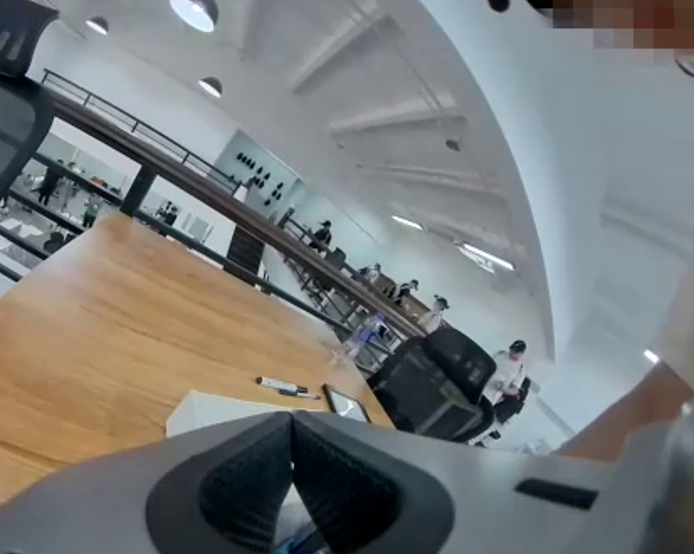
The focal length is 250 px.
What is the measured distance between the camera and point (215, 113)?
482.8cm

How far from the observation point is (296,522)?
25.6 cm

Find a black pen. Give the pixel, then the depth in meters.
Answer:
(281, 386), 0.503 meters

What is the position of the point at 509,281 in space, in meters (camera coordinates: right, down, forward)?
(3.608, 0.055, 5.350)

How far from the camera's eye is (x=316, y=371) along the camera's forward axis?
2.342 feet

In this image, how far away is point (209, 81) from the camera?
3709mm

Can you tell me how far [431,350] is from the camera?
1.091m

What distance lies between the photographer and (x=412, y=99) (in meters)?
3.658

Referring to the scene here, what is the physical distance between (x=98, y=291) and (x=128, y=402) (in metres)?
0.234

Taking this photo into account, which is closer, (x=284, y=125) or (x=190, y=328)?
(x=190, y=328)

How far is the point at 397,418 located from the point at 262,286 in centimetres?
82.2

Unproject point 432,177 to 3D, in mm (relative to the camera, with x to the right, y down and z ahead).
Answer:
(1709, -1941, 4857)

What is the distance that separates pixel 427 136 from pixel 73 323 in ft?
16.040

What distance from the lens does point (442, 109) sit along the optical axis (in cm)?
318.2

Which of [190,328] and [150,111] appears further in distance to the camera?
[150,111]

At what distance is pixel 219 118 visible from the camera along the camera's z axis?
16.136ft

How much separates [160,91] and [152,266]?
6313 mm

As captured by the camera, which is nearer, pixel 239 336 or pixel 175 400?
pixel 175 400
